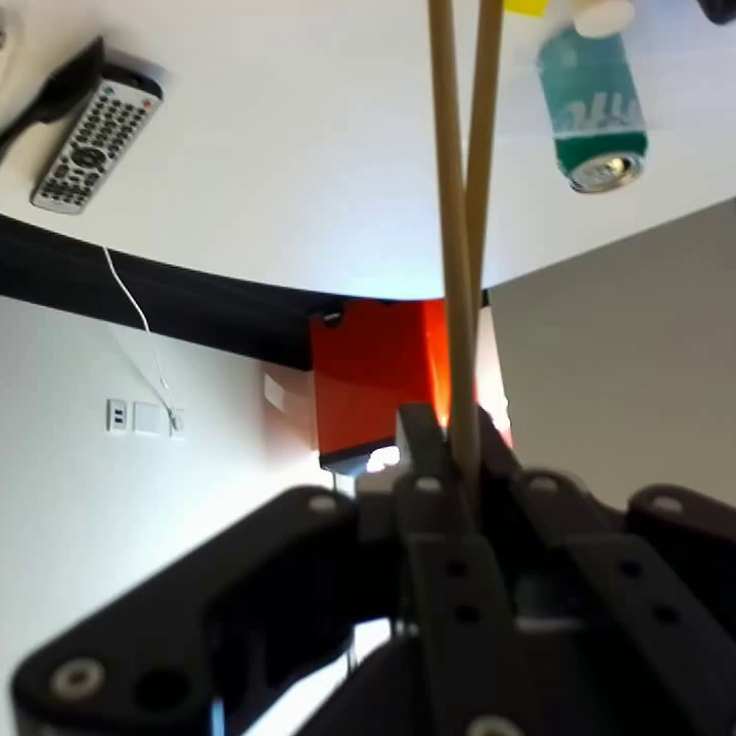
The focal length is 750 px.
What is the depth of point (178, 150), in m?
0.683
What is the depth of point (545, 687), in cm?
8.6
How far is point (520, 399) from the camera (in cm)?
204.8
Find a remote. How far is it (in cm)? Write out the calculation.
Position in the image: (123, 103)
Opposite edges: (71, 129), (120, 158)
Size in the image = sqrt((120 - 71)**2 + (158 - 129)**2) = 57 px
True size ~ 4.7 cm
Depth = focal length * true size / size in the image = 750 * 4.7 / 57 = 61.8 cm
